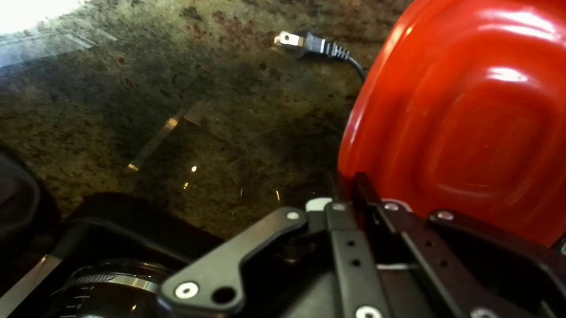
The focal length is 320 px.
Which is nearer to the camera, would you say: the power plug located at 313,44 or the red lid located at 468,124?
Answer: the red lid
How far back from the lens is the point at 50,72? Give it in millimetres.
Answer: about 262 millimetres
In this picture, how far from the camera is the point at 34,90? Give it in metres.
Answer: about 0.269 metres
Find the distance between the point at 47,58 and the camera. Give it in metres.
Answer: about 0.256 metres
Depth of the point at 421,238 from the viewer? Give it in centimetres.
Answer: about 10.0 centimetres
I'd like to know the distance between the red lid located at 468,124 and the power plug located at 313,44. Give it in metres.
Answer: about 0.114 metres
